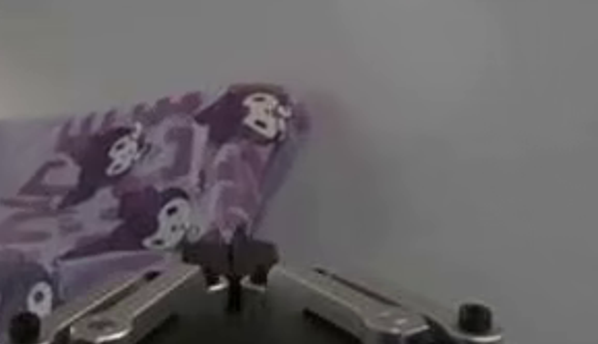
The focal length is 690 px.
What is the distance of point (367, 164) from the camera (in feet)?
0.857

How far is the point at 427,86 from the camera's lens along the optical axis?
26.6 centimetres

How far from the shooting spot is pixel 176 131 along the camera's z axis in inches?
11.07

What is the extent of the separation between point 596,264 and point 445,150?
6.2cm

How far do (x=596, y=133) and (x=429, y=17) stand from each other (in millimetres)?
86

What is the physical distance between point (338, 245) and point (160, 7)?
207 mm

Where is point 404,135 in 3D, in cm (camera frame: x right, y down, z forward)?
(3.8, -1.4, 26.1)

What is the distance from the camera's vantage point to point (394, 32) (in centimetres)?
28.9

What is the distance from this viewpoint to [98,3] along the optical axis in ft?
1.414

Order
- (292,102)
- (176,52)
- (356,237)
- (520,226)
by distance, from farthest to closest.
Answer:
(176,52), (292,102), (356,237), (520,226)

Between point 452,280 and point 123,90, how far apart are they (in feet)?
0.708

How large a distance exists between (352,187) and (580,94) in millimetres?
82

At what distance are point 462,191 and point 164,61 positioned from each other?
0.615 ft

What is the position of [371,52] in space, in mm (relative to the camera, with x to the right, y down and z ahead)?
(30, -50, 290)

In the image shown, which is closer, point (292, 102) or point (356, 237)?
point (356, 237)

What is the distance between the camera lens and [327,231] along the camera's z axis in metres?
0.256

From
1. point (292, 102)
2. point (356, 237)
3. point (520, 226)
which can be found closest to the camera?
point (520, 226)

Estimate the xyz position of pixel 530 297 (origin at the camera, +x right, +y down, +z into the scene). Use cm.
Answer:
(6.6, 3.5, 21.2)

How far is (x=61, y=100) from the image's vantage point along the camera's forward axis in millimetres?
395

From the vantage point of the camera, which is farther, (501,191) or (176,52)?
(176,52)

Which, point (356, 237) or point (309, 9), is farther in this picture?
point (309, 9)

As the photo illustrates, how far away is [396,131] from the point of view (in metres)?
0.263

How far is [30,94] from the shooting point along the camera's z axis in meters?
0.418
